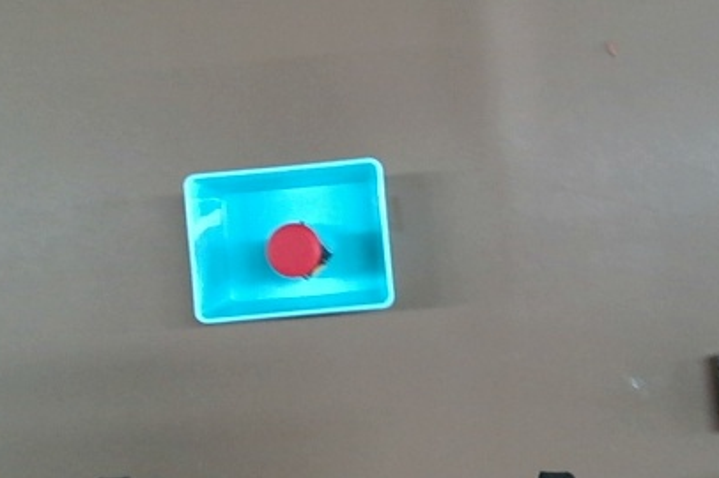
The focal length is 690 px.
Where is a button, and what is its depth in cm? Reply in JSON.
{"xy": [293, 252], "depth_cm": 48.8}
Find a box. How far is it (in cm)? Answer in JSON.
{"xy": [344, 199], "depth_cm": 56.7}
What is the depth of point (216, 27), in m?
0.57
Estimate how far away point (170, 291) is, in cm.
56.8
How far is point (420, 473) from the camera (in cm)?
55.9
